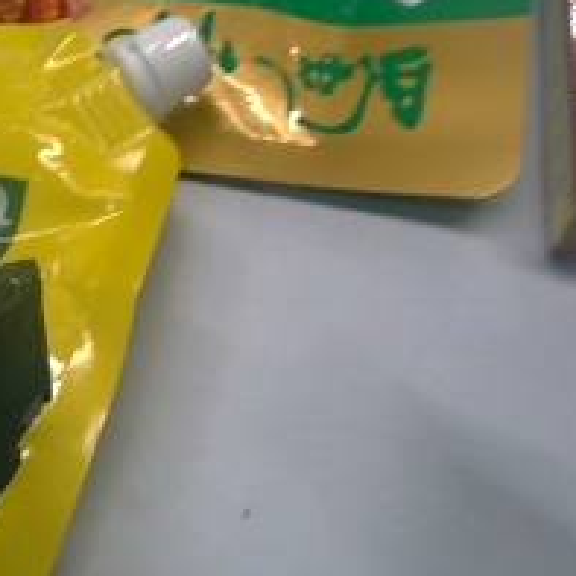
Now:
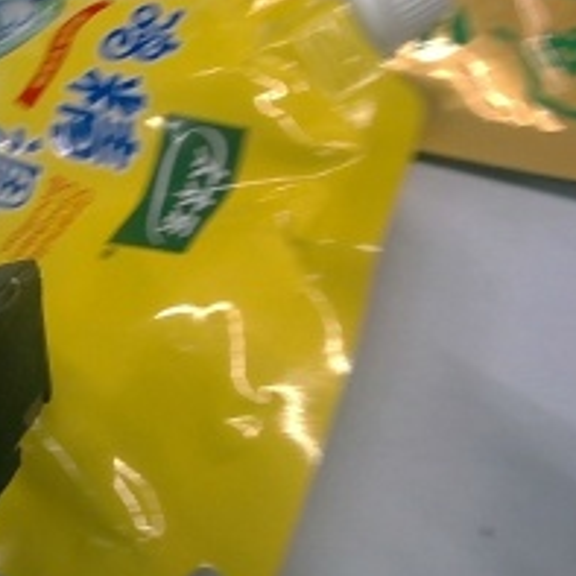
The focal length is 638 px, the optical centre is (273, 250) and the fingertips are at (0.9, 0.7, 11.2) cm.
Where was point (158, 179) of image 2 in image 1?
out of view
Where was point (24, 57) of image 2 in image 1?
out of view
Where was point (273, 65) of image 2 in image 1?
[53, 124]
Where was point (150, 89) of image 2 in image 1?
out of view
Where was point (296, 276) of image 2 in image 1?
[71, 316]
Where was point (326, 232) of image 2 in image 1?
[96, 275]
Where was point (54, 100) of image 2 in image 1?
out of view
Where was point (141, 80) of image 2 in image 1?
out of view
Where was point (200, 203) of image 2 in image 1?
out of view
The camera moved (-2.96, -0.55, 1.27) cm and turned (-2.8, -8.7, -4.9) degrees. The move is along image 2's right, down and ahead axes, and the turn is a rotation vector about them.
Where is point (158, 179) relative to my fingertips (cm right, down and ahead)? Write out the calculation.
Match in image 1: out of view, so can't triangulate
Depth ≈ 13.8 cm
Right of the camera = (x − centre x) × depth / focal length = (158 − 273) × 13.8 / 638 = -2.5 cm
Down from the camera = (y − centre y) × depth / focal length = (179 − 250) × 13.8 / 638 = -1.5 cm
From the fingertips = (right, down, depth) − fingertips = (-2.5, -1.5, 13.8) − (0.9, 0.7, 11.2) = (-3.4, -2.2, 2.6) cm
If I closed now, would that point be between the fingertips? no
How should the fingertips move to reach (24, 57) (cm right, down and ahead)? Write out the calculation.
Match in image 1: out of view, so can't triangulate
Depth ≈ 16.3 cm
Right of the camera = (x − centre x) × depth / focal length = (24 − 273) × 16.3 / 638 = -6.4 cm
Down from the camera = (y − centre y) × depth / focal length = (57 − 250) × 16.3 / 638 = -4.9 cm
From the fingertips = (right, down, depth) − fingertips = (-6.4, -4.9, 16.3) − (0.9, 0.7, 11.2) = (-7.3, -5.6, 5.1) cm
If I closed now, would that point be between the fingertips? no
